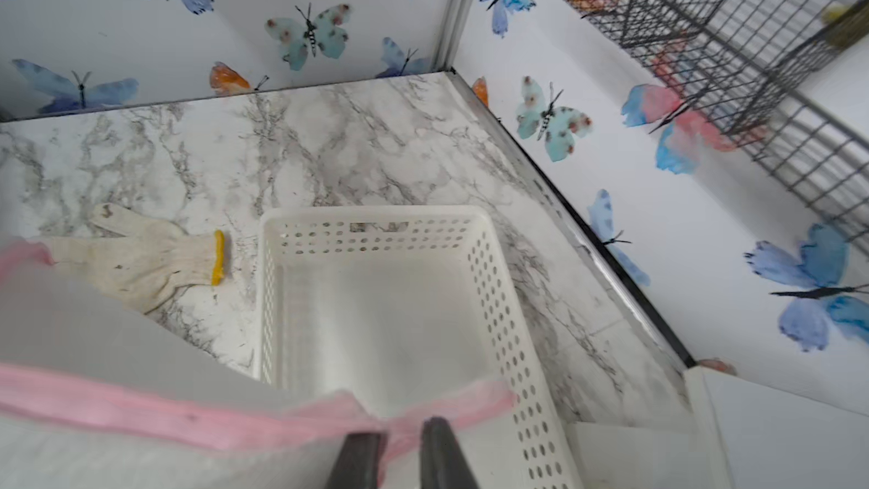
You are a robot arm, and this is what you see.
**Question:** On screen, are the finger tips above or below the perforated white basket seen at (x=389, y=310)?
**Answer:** Below

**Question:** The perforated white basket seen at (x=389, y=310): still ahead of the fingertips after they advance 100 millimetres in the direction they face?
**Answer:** Yes

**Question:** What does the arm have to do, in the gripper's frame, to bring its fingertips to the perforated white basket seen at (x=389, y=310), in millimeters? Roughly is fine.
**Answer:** 4 millimetres to the left, 173 millimetres down and 278 millimetres forward

